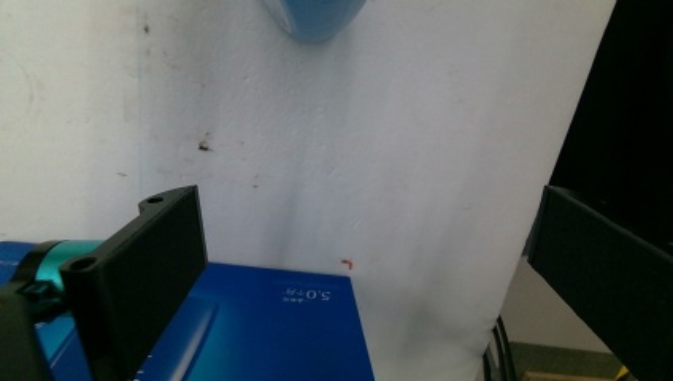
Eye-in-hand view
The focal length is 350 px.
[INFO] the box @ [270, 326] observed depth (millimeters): 205
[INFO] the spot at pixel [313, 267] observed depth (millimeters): 268
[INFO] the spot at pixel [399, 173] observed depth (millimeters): 251
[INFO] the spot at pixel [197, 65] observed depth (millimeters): 213
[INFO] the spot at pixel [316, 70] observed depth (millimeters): 222
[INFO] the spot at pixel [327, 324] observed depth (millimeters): 216
